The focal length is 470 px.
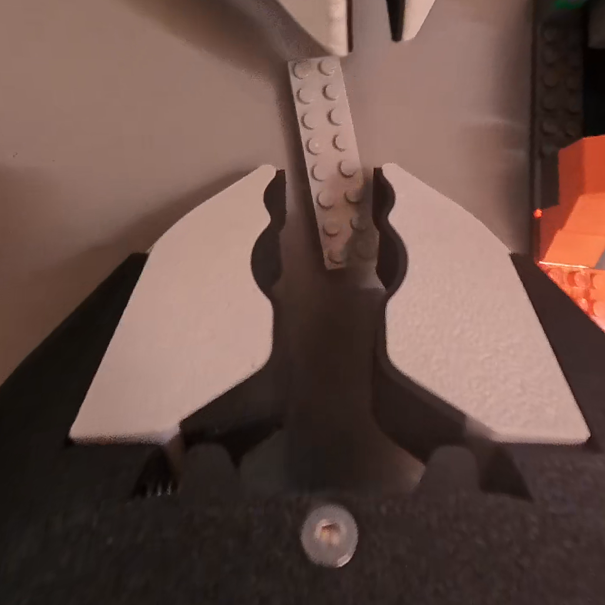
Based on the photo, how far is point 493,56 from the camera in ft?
0.470

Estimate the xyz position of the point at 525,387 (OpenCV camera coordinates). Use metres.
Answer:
(0.033, 0.011, 0.071)

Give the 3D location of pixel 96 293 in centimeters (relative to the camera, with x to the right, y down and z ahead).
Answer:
(-3.7, -0.3, 8.8)

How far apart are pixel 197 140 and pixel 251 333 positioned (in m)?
0.087

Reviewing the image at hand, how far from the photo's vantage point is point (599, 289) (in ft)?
0.474

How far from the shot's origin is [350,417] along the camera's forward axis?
0.483ft

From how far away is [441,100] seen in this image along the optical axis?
0.144 m

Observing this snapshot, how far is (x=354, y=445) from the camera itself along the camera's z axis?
148 millimetres

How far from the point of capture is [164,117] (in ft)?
0.466

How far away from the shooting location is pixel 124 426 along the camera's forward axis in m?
0.070

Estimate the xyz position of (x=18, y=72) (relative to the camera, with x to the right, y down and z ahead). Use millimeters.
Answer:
(-88, -72, 140)

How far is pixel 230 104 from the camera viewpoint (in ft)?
0.467

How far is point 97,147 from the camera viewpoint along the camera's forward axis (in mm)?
142
